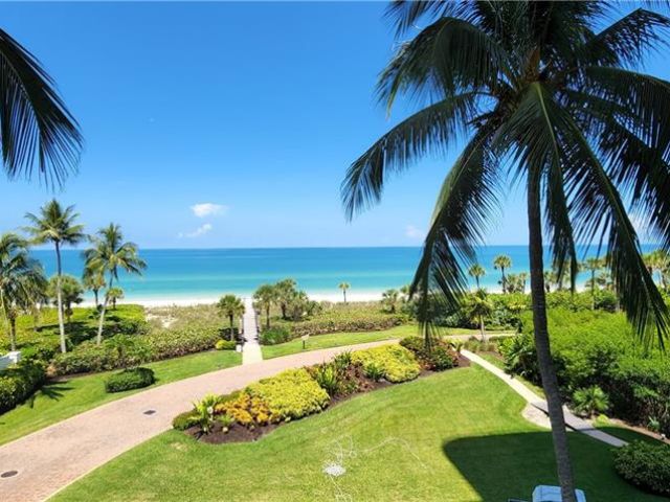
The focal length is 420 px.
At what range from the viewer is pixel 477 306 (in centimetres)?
2184

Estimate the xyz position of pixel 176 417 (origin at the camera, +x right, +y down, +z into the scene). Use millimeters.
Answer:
(-4913, 5173, 12906)

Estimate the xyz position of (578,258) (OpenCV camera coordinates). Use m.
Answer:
(2.17, 0.07, 3.72)

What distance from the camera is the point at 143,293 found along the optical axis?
228 feet

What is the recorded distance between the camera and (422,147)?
19.3ft

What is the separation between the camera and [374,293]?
67.2 m

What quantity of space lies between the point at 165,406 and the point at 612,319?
1746 centimetres

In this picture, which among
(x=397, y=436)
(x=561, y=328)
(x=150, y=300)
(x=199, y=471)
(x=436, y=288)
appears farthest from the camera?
(x=150, y=300)

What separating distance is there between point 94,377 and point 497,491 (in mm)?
17150

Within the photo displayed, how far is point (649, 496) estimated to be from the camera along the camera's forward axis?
30.2ft

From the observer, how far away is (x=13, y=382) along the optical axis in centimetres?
1520

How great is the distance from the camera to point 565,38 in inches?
200

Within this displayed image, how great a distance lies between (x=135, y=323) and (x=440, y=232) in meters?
31.7

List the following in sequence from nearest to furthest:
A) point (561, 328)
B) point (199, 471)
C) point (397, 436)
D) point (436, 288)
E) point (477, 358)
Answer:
point (436, 288)
point (199, 471)
point (397, 436)
point (561, 328)
point (477, 358)

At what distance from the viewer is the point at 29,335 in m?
27.1

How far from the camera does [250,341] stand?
2605 cm

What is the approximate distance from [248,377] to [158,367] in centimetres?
536

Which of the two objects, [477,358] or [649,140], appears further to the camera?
[477,358]

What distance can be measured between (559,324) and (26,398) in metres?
21.5

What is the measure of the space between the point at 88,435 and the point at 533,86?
47.1 feet

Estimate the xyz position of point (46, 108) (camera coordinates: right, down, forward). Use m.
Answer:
(-2.37, -1.18, 3.43)

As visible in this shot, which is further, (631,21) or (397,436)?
(397,436)

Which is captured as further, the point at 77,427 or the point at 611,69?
the point at 77,427
